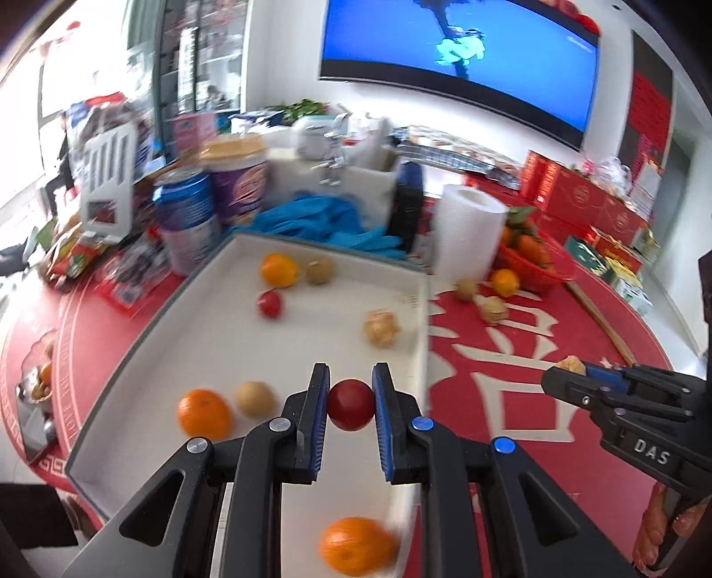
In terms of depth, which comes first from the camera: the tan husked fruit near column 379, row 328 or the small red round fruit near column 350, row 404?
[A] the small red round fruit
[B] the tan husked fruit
A
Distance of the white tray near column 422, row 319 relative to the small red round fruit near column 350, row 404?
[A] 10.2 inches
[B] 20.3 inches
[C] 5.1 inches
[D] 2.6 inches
C
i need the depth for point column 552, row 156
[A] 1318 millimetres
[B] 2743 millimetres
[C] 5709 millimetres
A
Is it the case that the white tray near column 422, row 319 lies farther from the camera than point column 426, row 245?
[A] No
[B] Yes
A
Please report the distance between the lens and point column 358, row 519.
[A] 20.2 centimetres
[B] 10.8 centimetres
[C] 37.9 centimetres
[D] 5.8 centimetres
B
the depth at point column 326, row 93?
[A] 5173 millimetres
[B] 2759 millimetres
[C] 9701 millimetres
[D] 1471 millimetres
D
